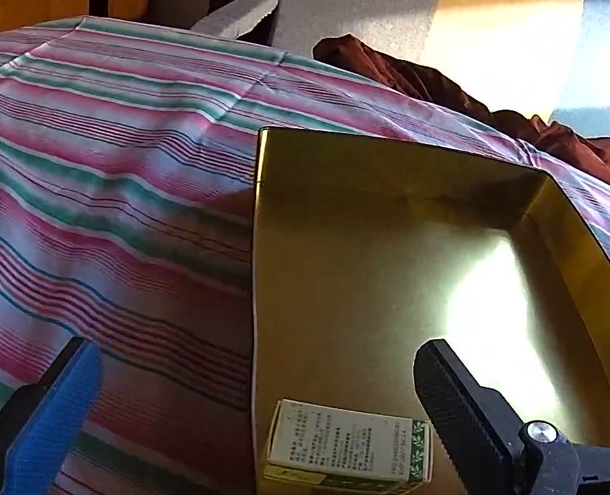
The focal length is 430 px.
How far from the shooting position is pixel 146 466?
171mm

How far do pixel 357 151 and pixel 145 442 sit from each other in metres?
0.25

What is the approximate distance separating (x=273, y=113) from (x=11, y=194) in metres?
0.27

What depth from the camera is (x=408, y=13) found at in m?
0.88

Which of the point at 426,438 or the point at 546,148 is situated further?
the point at 546,148

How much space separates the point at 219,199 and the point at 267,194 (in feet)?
0.12

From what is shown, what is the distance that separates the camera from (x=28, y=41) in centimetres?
47.1

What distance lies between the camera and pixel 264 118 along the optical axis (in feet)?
1.34

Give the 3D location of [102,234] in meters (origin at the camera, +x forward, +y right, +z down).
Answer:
(0.259, -0.134, -0.007)

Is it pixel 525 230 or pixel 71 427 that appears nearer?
pixel 71 427

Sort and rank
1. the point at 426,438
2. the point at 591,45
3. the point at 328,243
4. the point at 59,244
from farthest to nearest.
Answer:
the point at 591,45
the point at 328,243
the point at 59,244
the point at 426,438

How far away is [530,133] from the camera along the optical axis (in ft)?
1.73

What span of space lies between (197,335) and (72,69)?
0.40 m

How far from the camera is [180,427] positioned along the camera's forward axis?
0.621 feet

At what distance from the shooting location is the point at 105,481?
6.30 inches

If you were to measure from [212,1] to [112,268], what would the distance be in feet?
3.46

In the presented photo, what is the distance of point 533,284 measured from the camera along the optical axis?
1.030ft

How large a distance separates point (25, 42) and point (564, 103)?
118.6 cm

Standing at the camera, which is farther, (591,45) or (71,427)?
(591,45)

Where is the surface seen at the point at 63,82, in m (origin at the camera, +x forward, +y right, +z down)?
(0.403, -0.275, -0.190)

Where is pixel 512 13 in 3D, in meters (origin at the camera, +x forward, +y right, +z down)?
(0.828, 0.524, -0.552)

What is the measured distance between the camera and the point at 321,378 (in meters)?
0.23

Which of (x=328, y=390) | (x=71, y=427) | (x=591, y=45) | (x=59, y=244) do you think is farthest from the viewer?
(x=591, y=45)
